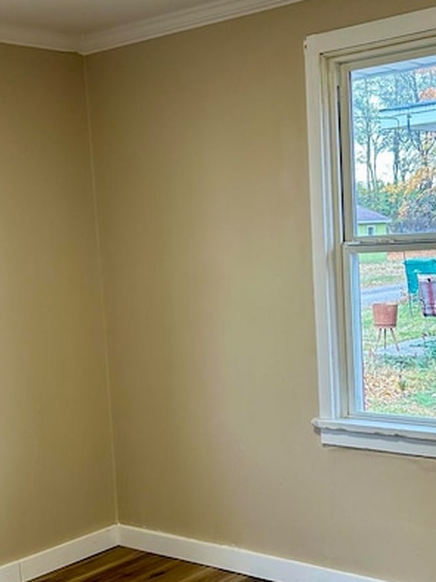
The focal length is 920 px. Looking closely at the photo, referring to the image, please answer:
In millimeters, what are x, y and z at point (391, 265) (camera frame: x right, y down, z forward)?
(654, -94, 3462)

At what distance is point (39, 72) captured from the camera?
165 inches

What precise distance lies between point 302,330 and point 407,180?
73cm

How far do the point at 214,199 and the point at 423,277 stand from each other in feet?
3.30

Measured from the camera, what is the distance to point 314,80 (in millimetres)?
3538

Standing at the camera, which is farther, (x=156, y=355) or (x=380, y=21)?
(x=156, y=355)

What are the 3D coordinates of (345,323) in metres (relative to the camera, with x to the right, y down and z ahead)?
(0.50, 0.13, 3.59)

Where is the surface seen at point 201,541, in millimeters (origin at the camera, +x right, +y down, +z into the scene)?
(-77, 1135, 4128)

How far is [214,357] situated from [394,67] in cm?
142

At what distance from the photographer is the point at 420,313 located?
339 centimetres

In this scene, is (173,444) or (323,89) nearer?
(323,89)

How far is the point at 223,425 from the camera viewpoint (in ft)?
13.1

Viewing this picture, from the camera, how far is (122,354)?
14.4 feet

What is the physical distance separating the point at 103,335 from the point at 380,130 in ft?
5.64

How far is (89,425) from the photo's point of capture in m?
4.37

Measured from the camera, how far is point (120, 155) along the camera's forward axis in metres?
4.28

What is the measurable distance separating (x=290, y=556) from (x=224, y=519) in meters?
0.38

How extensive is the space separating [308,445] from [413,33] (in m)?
1.62

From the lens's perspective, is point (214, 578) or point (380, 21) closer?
point (380, 21)

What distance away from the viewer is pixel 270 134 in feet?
12.2

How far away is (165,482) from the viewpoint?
13.9 ft
